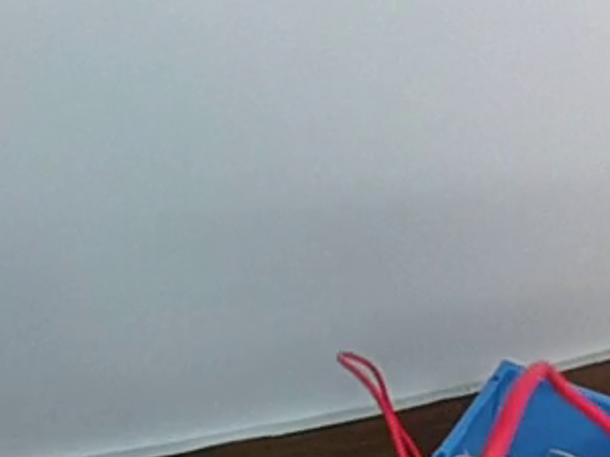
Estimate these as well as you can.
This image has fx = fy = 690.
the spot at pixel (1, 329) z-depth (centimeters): 59.1
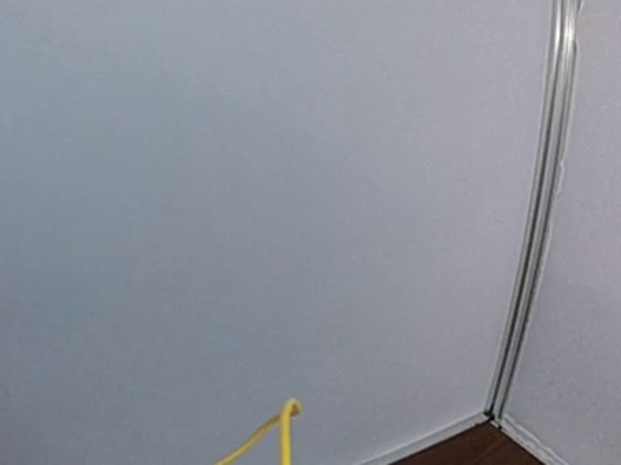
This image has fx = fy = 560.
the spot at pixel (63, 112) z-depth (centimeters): 50.6
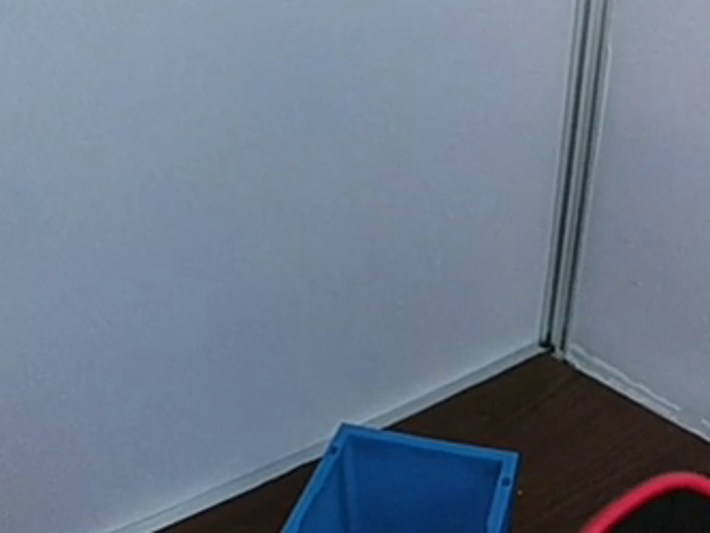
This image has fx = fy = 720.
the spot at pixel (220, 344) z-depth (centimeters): 65.3
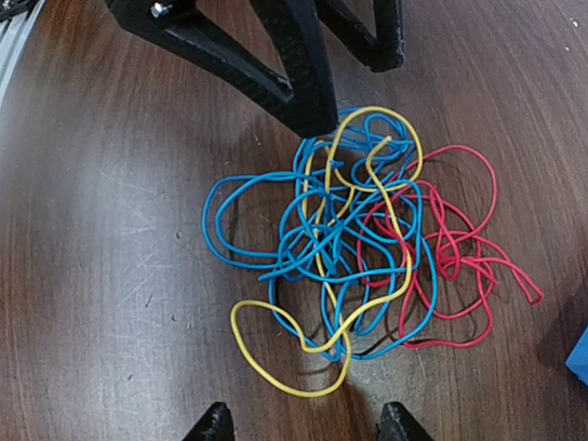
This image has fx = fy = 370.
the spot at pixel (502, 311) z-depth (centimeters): 17.0
